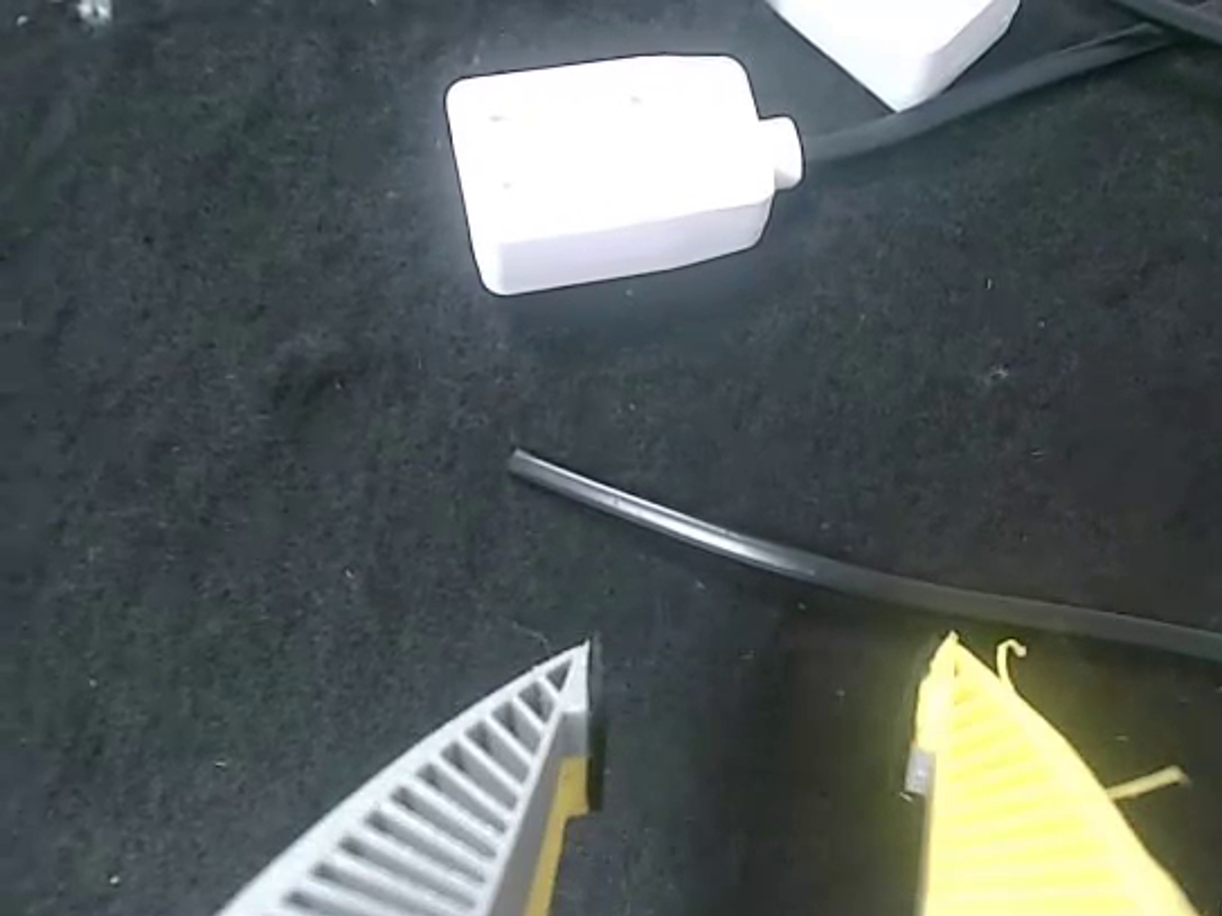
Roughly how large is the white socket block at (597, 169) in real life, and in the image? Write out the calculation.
True size ≈ 5.5 cm
Edge pixels: (461, 191), (797, 138)
Size in the image = √((797 − 461)² + (191 − 138)²) = 340 px
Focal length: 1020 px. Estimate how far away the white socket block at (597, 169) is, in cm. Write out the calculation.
Distance from the camera = focal length × true size ÷ size in the image = 1020 × 5.5 ÷ 340 = 16.5 cm
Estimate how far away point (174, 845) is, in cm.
15.5
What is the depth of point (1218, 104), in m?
0.179
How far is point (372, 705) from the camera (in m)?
0.159
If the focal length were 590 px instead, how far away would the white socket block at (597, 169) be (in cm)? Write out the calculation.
Distance from the camera = focal length × true size ÷ size in the image = 590 × 5.5 ÷ 340 = 9.5 cm
